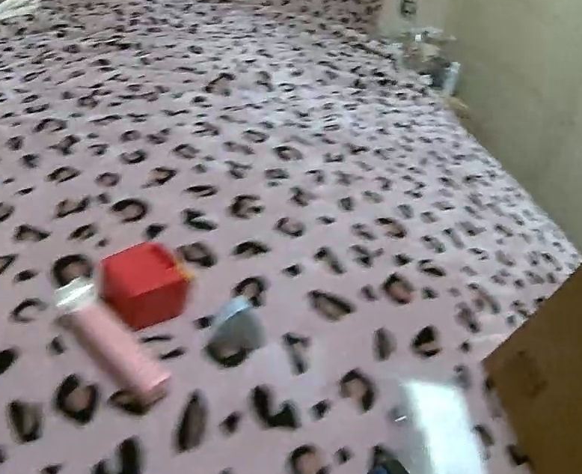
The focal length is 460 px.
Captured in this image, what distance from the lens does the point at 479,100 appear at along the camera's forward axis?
1.77 meters

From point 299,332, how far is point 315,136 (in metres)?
0.39

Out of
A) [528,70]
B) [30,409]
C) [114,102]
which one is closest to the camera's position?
[30,409]

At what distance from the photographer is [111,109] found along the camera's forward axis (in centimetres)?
58.7

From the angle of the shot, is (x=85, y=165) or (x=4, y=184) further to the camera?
(x=85, y=165)

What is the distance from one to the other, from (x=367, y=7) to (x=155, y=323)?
5.557 ft

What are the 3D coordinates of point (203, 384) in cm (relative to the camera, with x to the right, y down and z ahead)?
(-5.9, 10.1, 30.1)

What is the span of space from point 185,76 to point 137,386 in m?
0.62

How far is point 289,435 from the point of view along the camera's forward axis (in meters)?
0.29

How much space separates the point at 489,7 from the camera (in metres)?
1.67

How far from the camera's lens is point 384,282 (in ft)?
1.45

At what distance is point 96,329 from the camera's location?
0.938 ft

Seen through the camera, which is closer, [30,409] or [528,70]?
[30,409]

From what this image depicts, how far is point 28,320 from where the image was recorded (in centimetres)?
29.6

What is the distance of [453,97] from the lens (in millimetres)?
1836

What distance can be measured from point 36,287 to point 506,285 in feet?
1.64

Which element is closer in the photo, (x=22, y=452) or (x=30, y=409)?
(x=22, y=452)

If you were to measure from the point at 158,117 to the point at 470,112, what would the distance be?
5.147 feet

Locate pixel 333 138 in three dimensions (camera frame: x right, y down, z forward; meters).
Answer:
(0.069, -0.153, 0.699)

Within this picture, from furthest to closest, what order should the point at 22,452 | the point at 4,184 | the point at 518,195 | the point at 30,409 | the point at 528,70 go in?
the point at 528,70 → the point at 518,195 → the point at 4,184 → the point at 30,409 → the point at 22,452

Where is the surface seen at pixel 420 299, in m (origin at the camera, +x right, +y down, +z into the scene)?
(0.130, 0.056, 0.441)

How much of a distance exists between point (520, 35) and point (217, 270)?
1722 millimetres

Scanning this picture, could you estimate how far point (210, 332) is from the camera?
334 millimetres
